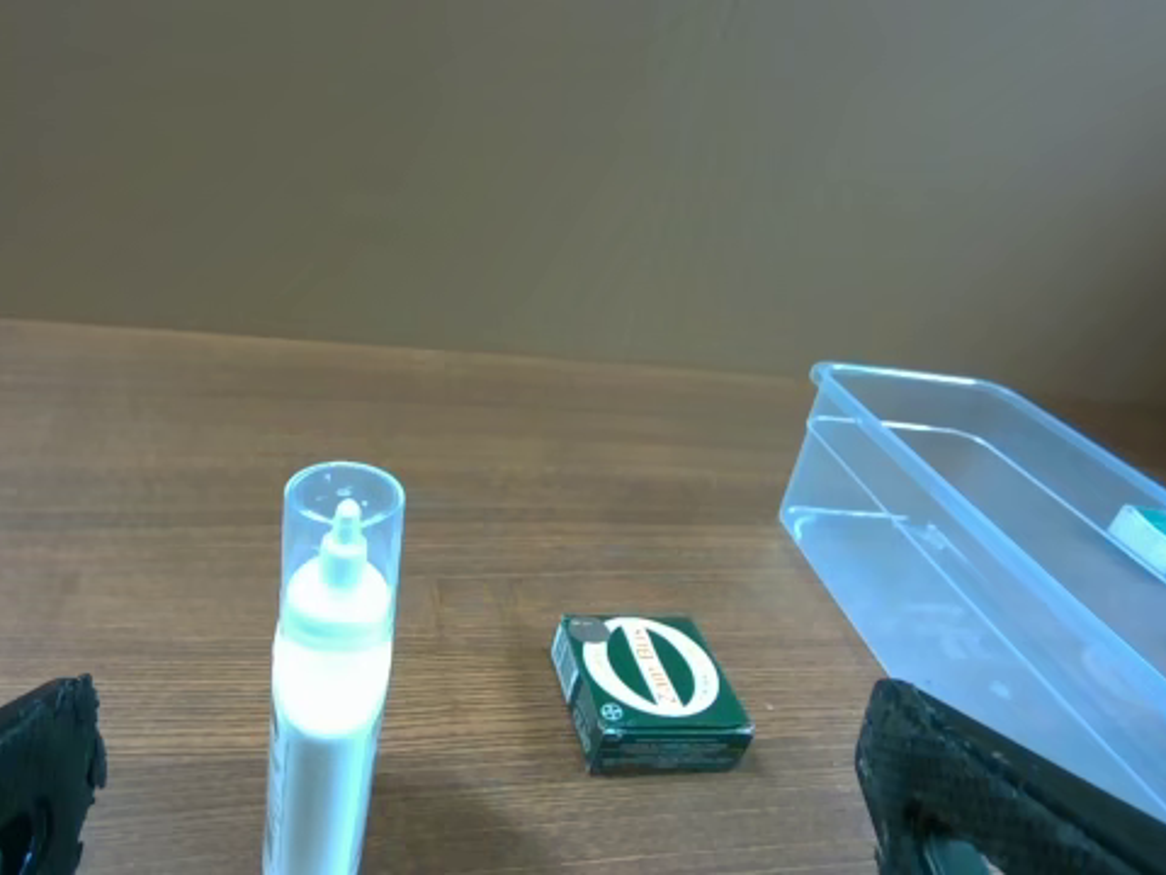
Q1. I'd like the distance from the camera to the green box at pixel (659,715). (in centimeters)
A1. Close to 29.9 centimeters.

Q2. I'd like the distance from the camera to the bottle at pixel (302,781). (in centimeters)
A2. Close to 19.0 centimeters.

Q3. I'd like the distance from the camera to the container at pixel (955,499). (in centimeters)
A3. Close to 32.9 centimeters.

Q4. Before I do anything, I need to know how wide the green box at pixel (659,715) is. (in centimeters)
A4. Something like 6.8 centimeters.

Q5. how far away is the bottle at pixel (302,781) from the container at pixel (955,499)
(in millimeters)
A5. Around 285 millimeters.

